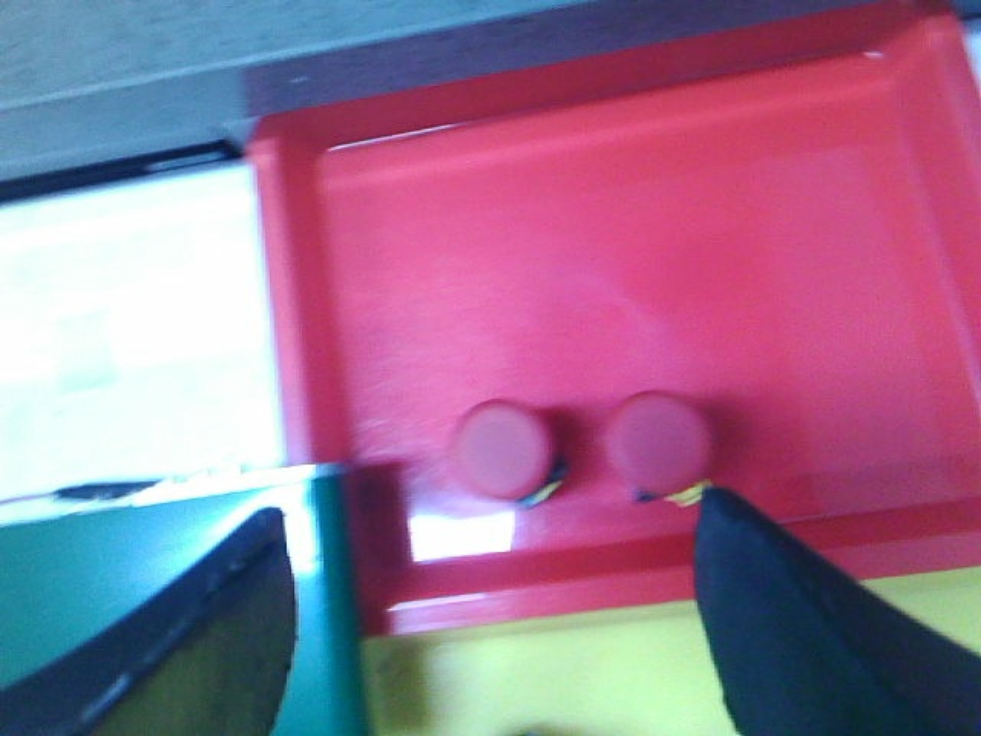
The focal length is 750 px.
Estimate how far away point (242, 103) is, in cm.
33.2
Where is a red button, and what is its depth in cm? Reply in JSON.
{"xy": [501, 451], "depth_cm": 27.4}
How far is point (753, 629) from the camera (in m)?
0.09
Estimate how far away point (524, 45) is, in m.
0.31
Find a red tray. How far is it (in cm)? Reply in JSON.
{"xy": [727, 221], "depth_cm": 35.5}
